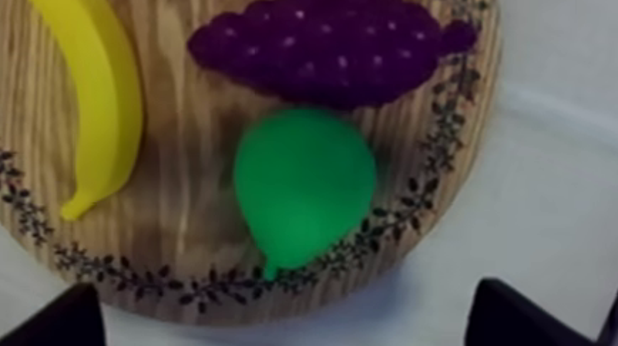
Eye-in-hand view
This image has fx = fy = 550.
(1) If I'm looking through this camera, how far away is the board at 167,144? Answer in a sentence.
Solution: The board at 167,144 sits 31.1 centimeters from the camera.
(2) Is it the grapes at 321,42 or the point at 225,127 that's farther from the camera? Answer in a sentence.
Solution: Of the pair the grapes at 321,42 and the point at 225,127, the one farther out is the point at 225,127.
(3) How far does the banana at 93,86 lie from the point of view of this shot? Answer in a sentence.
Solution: The camera's distance to the banana at 93,86 comes out to 26.4 centimeters.
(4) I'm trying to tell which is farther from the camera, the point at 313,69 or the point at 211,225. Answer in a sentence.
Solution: Of the point at 313,69 and the point at 211,225, the more distant from the viewpoint is the point at 211,225.
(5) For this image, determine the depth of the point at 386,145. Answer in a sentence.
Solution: The point at 386,145 sits 30.6 centimeters from the camera.
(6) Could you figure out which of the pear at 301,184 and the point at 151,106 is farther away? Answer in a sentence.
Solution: Between the pear at 301,184 and the point at 151,106, the one lying at greater depth is the point at 151,106.
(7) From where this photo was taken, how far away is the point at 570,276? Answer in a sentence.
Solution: The depth of the point at 570,276 is 32.4 centimeters.
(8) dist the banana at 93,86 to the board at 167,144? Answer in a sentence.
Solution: The Euclidean distance from the banana at 93,86 to the board at 167,144 measures 6.2 centimeters.
